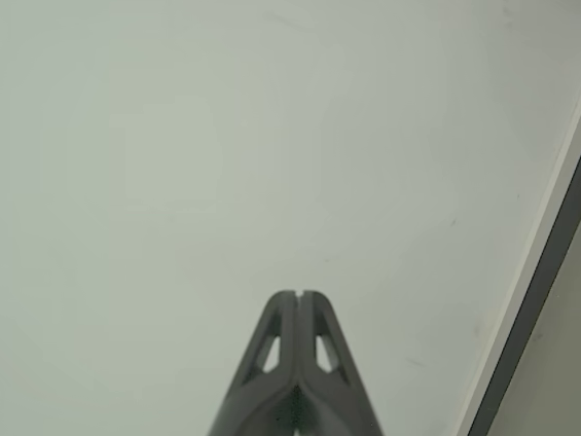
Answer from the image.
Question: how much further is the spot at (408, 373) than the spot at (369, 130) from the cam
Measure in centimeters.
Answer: 20 cm

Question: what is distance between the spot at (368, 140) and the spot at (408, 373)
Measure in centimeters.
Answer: 45 cm

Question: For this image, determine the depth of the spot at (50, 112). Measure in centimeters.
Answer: 66 cm

